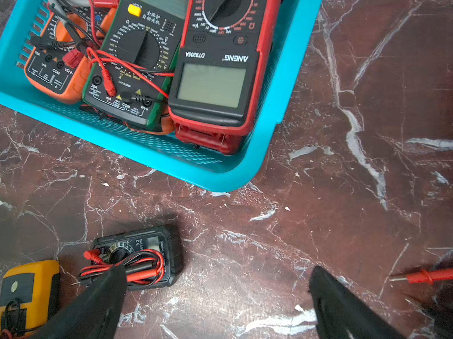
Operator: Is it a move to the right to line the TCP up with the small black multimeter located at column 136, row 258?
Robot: No.
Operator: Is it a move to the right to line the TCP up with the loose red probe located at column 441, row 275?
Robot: Yes.
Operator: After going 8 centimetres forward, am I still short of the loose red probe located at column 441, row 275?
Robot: No.
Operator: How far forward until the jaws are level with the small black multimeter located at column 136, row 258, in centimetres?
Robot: 9.5 centimetres.
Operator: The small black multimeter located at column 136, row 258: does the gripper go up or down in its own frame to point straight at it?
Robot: Down.
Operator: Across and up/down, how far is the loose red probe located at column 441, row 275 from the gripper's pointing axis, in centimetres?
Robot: 21.1 centimetres to the right, 7.6 centimetres down.
